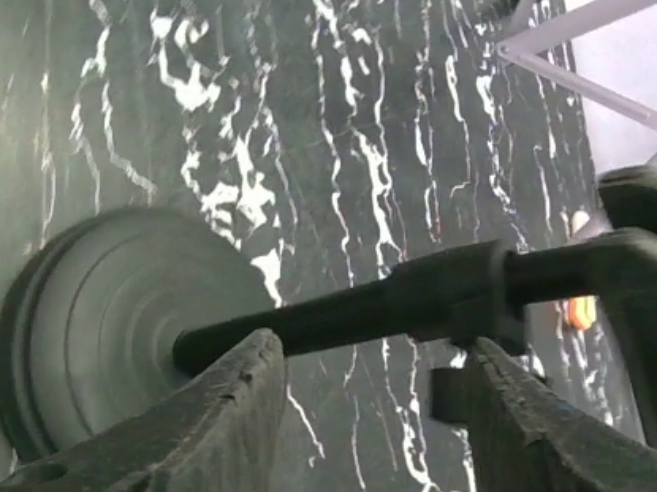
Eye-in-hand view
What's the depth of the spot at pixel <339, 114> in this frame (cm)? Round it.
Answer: 38 cm
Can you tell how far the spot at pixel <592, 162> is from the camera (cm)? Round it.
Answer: 71 cm
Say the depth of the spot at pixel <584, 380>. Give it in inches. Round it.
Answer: 22 in
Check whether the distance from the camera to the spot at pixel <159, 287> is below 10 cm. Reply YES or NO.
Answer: NO
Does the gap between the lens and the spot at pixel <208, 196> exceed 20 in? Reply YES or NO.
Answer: NO
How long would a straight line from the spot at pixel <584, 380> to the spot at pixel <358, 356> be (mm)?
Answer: 302 mm
